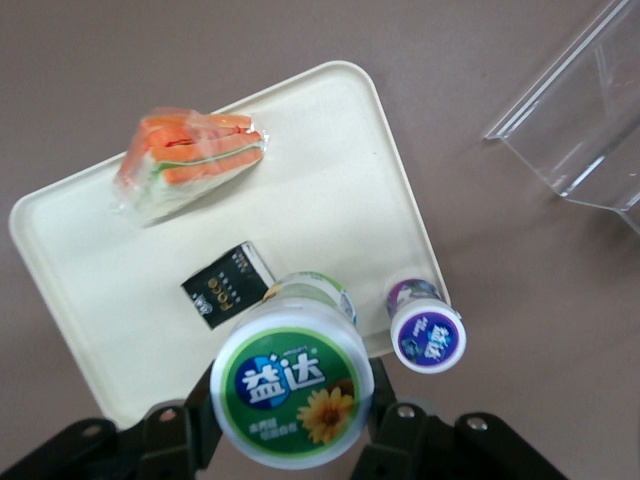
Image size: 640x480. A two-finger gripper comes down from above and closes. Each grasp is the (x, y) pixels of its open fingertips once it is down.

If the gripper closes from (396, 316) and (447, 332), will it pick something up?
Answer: No

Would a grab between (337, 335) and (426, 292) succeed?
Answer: No

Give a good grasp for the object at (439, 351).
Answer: [[379, 340], [468, 306]]

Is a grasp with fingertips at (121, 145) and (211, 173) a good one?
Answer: No

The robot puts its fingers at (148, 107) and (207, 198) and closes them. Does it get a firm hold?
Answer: Yes

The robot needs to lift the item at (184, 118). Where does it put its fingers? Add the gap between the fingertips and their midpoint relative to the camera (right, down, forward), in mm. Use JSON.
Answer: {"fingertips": [[134, 126], [186, 207]], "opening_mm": 70, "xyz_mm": [-121, -54, 284]}

